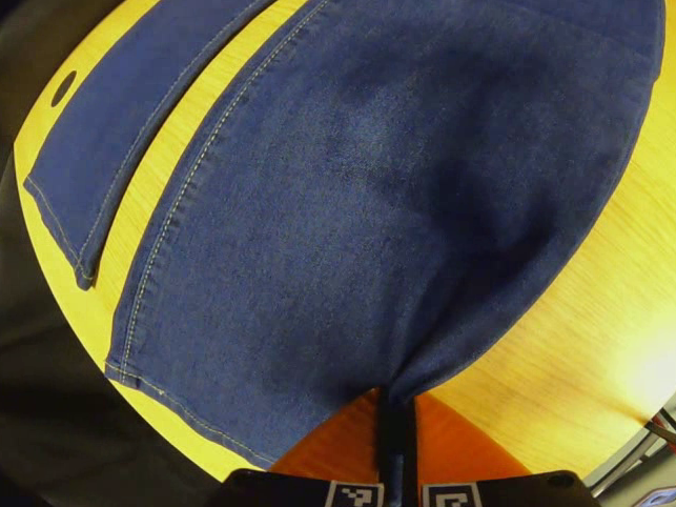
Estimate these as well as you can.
* **the spot at pixel (497, 226) camera range:** 0.102 m
* **the spot at pixel (242, 90) to the spot at pixel (519, 182) depth separation:** 0.037 m
* **farther from lens, the spot at pixel (565, 431) or the spot at pixel (200, 290):** the spot at pixel (200, 290)
* **range to the spot at pixel (292, 53):** 0.128 m
* **the spot at pixel (336, 180) distance to camera:** 0.118 m
* **estimated 3D distance, the spot at pixel (336, 180) to the spot at pixel (292, 53):** 0.078 m
